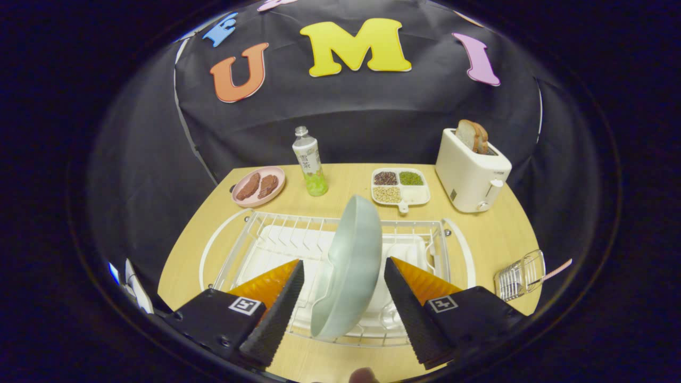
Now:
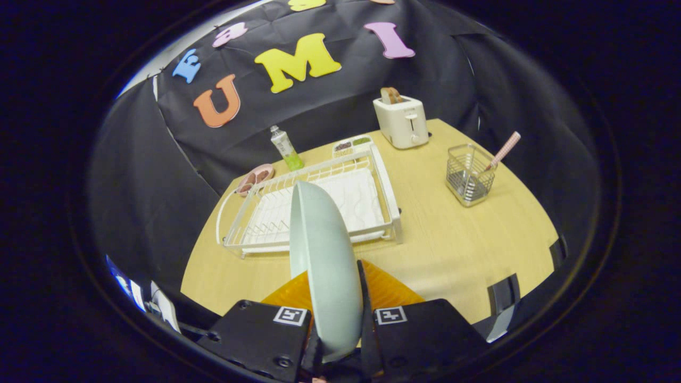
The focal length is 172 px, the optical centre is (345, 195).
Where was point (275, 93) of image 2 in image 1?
[313, 77]
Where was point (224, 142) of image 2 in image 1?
[232, 122]
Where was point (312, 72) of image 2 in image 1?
[371, 63]
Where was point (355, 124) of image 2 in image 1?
[403, 146]
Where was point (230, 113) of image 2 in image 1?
[249, 88]
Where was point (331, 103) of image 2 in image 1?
[384, 111]
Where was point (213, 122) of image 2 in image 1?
[226, 95]
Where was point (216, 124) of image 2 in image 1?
[228, 98]
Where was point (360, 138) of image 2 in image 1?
[408, 171]
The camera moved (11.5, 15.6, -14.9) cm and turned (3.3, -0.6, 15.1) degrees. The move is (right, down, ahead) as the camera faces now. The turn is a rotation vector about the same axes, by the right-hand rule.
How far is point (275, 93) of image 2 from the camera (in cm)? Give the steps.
Same point in image 1: (313, 77)
Lens distortion: too large to triangulate
Depth ≈ 61.0 cm
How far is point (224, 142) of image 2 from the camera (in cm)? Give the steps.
Same point in image 1: (232, 122)
Lens distortion: too large to triangulate
Depth ≈ 73.8 cm
